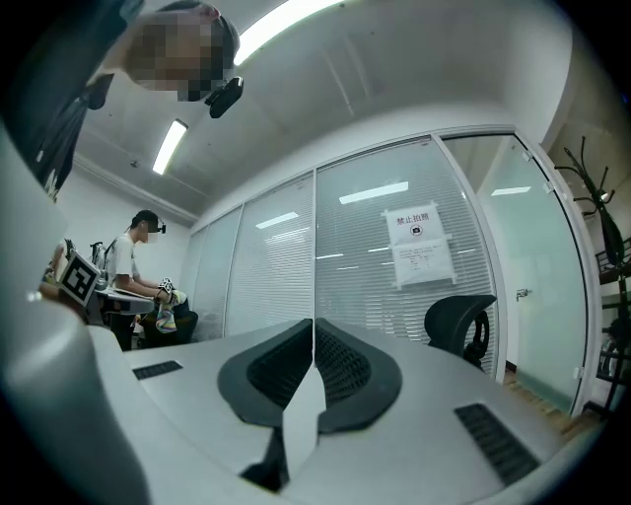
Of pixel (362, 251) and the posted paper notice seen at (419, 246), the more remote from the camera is pixel (362, 251).
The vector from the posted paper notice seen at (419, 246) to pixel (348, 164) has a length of 91.5 cm.
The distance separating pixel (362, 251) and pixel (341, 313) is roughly 40.6 cm.
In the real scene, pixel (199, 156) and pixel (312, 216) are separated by 310.2 cm, point to point.
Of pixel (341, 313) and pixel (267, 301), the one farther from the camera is pixel (267, 301).
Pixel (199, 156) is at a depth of 233.1 cm.
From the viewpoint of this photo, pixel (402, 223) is 83.2 cm away.
